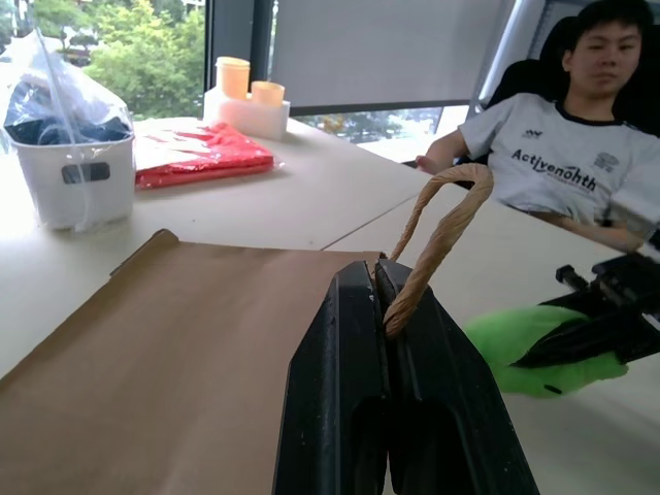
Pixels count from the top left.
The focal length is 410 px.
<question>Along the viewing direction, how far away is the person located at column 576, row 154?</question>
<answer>0.972 m.</answer>
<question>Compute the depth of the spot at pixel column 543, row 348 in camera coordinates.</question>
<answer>0.261 m.</answer>
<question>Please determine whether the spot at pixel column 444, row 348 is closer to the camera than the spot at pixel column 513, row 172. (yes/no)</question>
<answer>Yes.</answer>
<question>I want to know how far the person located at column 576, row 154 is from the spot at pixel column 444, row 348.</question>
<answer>1.096 m.</answer>
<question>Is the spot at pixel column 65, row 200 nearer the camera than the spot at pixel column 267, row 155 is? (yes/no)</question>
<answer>Yes.</answer>
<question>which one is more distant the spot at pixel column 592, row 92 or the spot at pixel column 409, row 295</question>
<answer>The spot at pixel column 592, row 92.</answer>
